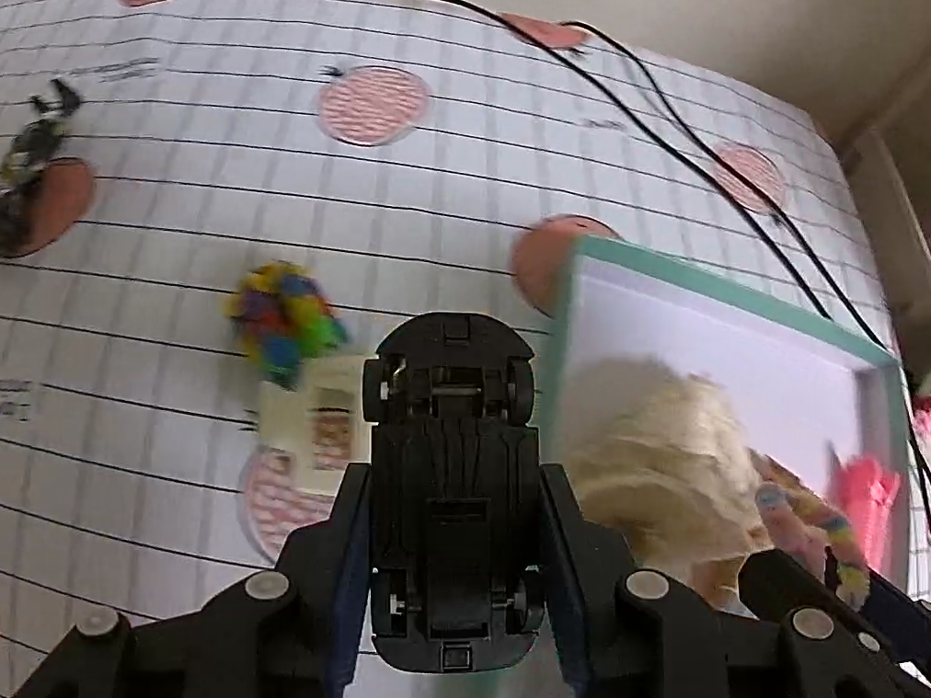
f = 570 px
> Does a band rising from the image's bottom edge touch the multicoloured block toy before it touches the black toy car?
no
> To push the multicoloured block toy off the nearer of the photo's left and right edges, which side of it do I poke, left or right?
right
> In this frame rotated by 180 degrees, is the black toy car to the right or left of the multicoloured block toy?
left
